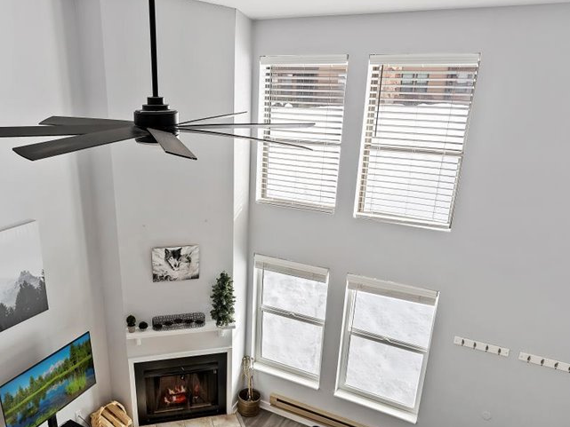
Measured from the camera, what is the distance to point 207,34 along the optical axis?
4827mm

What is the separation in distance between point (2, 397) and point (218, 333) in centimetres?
230

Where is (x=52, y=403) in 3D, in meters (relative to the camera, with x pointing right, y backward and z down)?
(-2.15, -4.42, 1.76)

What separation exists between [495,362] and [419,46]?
2848 mm

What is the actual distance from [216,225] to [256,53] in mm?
1752

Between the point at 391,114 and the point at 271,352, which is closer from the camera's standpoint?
the point at 391,114

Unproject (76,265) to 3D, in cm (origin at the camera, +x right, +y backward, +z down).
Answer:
(-204, -480, 51)

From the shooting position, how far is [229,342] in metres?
5.64

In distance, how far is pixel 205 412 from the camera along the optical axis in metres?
5.83

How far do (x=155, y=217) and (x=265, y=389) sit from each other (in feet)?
8.49

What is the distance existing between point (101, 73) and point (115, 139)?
9.56 ft

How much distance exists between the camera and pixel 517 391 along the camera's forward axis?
484 centimetres

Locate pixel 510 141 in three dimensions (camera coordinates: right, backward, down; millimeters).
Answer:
(1762, -4543, -552)

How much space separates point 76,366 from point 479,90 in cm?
430

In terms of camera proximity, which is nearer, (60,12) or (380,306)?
(60,12)

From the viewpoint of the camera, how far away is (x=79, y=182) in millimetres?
4738

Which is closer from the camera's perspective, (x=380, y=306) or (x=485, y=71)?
(x=485, y=71)

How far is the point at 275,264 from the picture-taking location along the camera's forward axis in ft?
18.8

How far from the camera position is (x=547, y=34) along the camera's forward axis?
169 inches

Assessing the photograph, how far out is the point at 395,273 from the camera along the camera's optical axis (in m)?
5.16

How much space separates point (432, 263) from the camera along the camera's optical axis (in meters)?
4.99
